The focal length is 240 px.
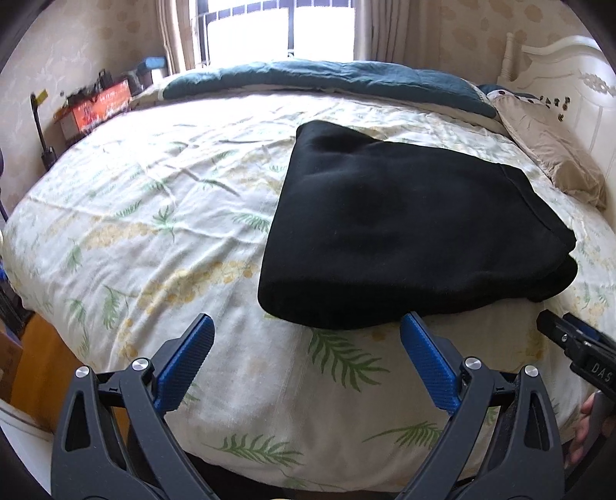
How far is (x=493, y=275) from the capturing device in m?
0.112

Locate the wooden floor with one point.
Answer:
[46, 369]

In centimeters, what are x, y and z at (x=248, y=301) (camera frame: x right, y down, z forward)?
(-4.1, 3.6, 15.8)

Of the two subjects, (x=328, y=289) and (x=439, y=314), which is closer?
(x=328, y=289)

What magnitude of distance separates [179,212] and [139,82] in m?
1.841

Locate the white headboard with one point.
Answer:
(570, 85)

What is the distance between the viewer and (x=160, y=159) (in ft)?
1.029

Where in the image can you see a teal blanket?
(323,77)

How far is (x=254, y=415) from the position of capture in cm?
11.2

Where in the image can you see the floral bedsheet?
(153, 215)

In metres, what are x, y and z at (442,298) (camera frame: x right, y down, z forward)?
(0.070, 0.026, 0.108)

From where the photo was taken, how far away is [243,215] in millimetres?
214

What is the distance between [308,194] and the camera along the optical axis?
154 millimetres

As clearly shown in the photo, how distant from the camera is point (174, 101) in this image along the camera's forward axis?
725 mm

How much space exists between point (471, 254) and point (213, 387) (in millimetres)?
182

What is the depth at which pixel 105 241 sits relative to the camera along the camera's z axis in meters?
0.190

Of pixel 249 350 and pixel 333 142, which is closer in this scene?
pixel 249 350

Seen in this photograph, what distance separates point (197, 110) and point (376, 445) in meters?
0.764

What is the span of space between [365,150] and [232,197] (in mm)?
146

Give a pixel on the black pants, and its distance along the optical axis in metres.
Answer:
(404, 227), 0.142 metres

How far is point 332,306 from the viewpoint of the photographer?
11.4 centimetres

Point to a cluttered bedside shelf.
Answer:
(96,108)

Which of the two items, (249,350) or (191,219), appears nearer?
(249,350)
